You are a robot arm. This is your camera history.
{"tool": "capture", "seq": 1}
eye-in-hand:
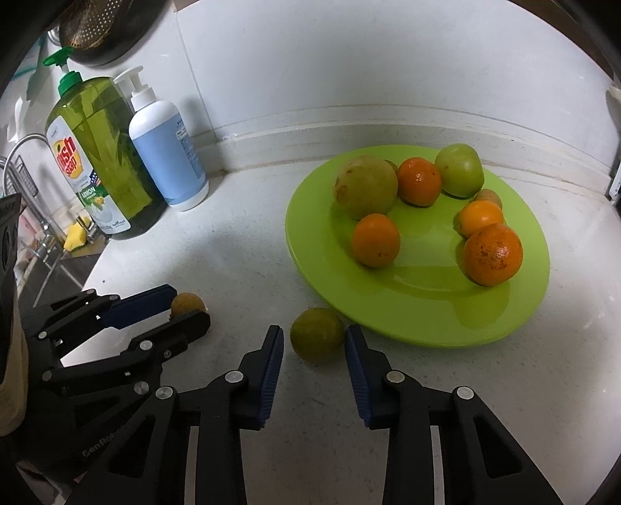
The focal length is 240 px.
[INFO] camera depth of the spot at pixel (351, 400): 4.5 in
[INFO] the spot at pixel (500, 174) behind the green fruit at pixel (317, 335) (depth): 4.1 in
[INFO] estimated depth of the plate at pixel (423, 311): 4.8 in
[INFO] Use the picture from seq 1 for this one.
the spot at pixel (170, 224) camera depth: 9.7 in
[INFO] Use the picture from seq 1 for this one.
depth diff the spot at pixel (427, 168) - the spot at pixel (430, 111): -1.9 in
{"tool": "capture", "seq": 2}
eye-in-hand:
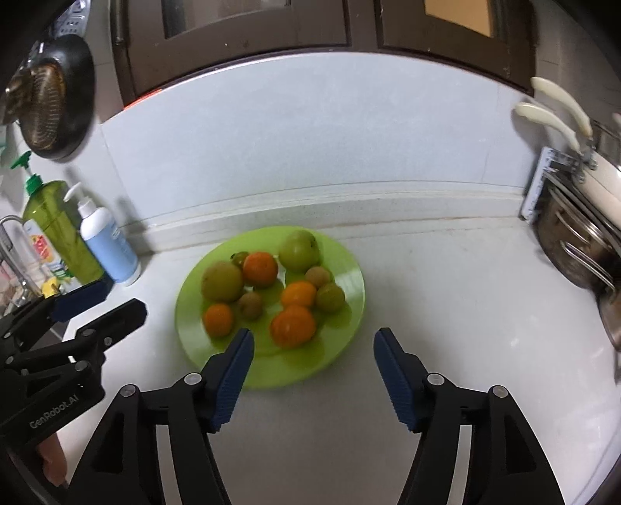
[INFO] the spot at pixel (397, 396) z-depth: 3.1 in
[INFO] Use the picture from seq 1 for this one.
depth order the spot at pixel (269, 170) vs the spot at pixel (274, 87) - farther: the spot at pixel (269, 170)
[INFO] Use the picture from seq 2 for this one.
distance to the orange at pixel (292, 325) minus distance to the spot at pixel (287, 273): -3.6 in
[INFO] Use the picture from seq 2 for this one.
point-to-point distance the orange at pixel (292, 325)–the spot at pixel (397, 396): 5.2 in
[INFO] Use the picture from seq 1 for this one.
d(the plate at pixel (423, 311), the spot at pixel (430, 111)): 9.4 in
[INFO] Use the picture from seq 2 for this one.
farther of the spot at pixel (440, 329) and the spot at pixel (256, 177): the spot at pixel (256, 177)
